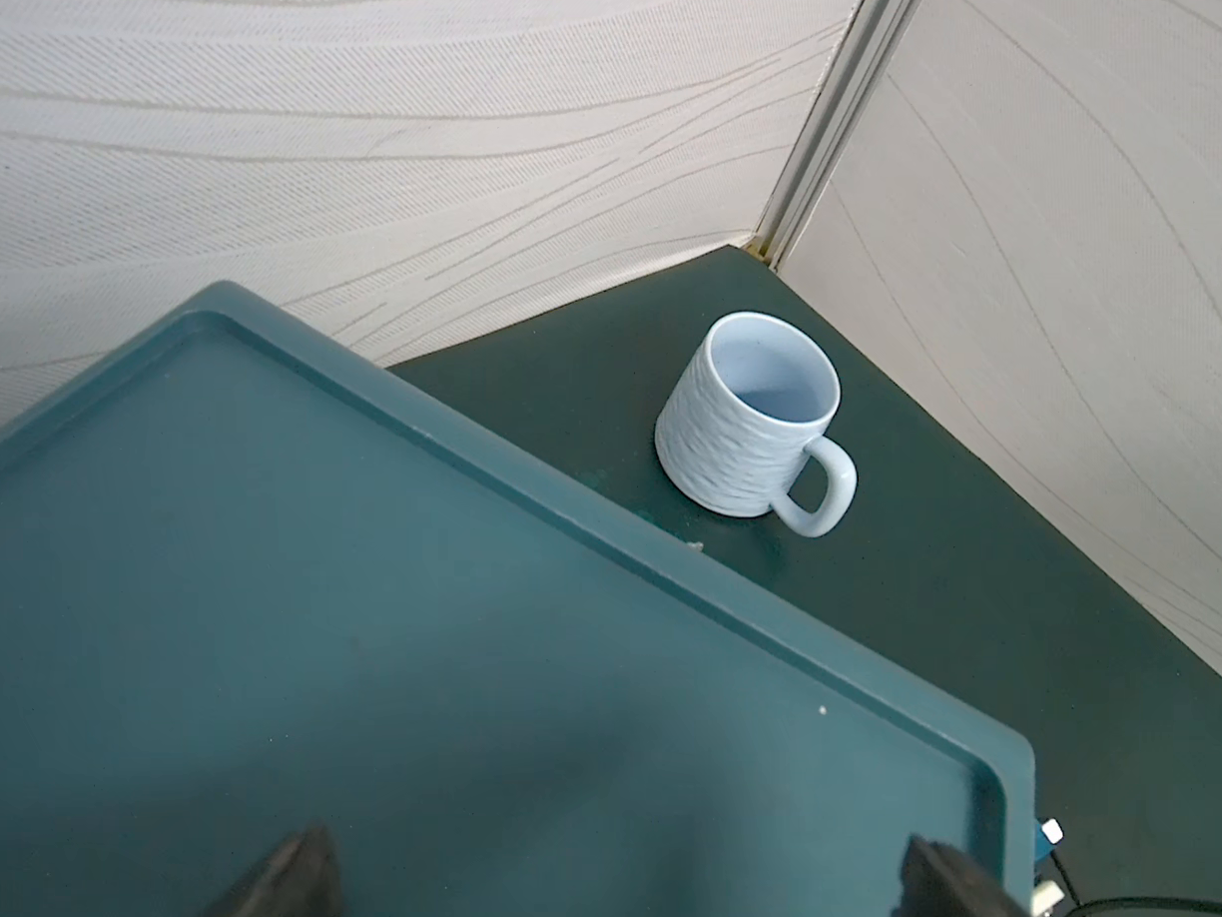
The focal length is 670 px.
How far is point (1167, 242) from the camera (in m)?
0.451
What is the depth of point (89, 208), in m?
0.276
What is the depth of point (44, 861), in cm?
8.5
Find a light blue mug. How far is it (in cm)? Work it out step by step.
Pixel: (756, 429)
Edges: (678, 377), (857, 477)
Apparent size = √((857 − 678)² + (477 − 377)²) = 205 px
Real size ≈ 11.6 cm
Depth = focal length × real size ÷ apparent size = 670 × 11.6 ÷ 205 = 37.9 cm
